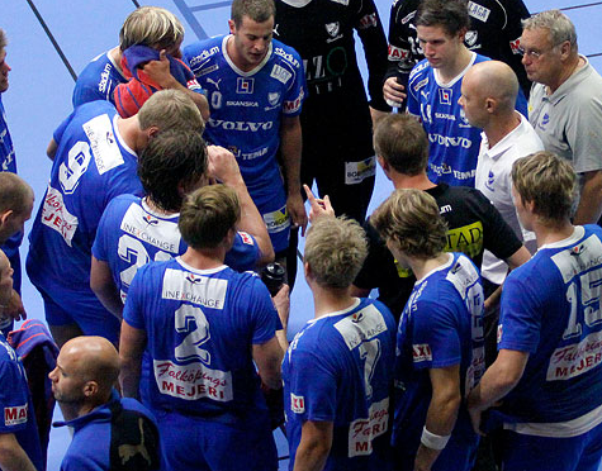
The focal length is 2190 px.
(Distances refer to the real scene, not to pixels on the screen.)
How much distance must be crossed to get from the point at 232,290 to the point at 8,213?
133cm

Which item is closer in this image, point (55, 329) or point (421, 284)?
point (421, 284)

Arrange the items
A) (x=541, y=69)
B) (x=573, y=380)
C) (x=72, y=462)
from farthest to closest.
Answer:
(x=541, y=69) → (x=573, y=380) → (x=72, y=462)

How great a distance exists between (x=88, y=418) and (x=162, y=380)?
4.29ft

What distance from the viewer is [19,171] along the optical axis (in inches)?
537

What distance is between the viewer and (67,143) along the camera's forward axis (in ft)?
29.0

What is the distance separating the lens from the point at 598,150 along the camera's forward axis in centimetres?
928

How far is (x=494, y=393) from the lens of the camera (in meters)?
7.30

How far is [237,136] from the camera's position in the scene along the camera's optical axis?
34.2 feet

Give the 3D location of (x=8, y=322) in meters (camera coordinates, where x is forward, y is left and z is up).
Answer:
(8.74, 1.17, -0.35)

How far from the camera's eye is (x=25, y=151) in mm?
14019

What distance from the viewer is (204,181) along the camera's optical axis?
25.8 feet

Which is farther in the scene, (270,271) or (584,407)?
(270,271)

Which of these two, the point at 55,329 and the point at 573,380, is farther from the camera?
the point at 55,329

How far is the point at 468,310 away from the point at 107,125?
211cm

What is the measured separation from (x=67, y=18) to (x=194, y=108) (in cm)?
827

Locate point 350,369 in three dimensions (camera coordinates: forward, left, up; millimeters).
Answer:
(6784, -153, -415)

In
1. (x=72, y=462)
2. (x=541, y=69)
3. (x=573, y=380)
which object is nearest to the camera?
(x=72, y=462)

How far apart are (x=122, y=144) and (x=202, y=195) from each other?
1531 millimetres

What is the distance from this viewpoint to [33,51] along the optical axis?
15685 millimetres

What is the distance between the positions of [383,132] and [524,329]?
1190 millimetres

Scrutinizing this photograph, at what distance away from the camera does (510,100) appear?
892cm

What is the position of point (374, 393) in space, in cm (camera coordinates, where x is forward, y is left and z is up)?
(703, -24, -51)
